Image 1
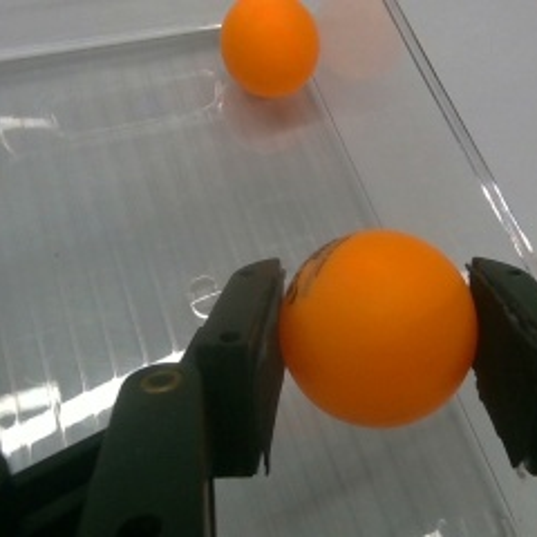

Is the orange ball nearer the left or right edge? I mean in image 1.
right
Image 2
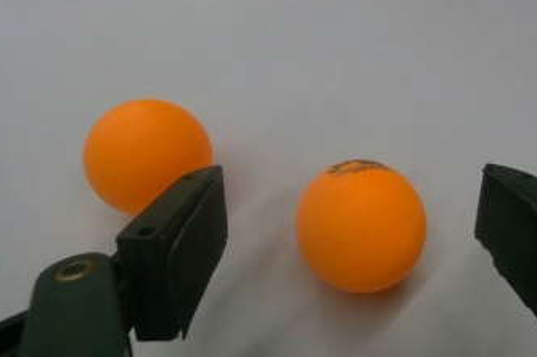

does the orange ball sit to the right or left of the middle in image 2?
right
